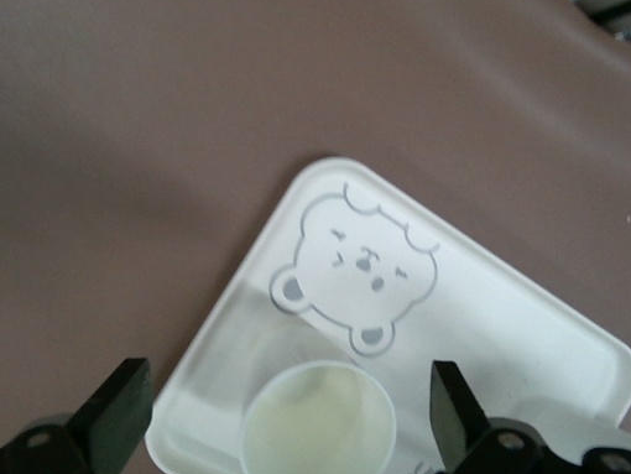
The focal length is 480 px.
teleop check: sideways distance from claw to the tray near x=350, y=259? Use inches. About 1.2 in to the right, I think.
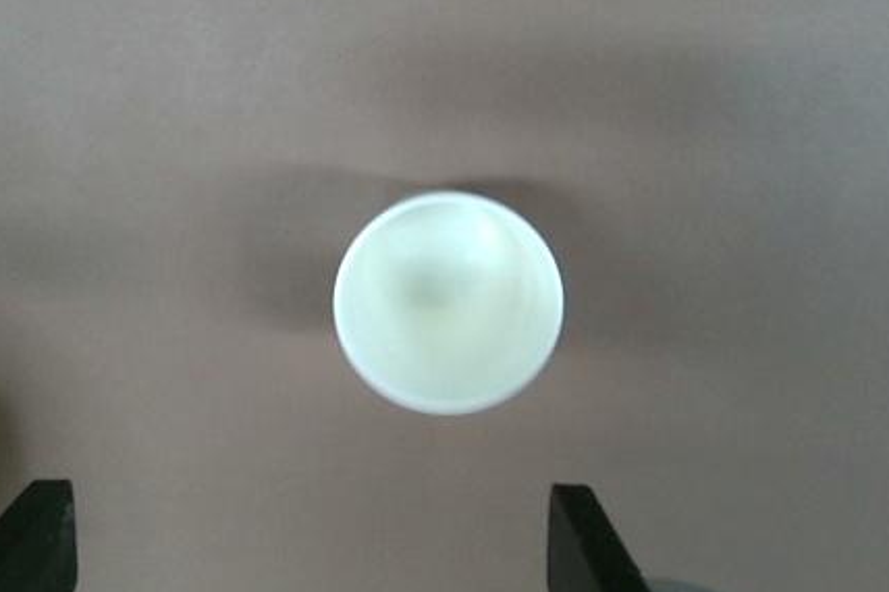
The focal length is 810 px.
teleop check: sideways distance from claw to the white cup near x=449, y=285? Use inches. About 1.9 in to the right, I think.
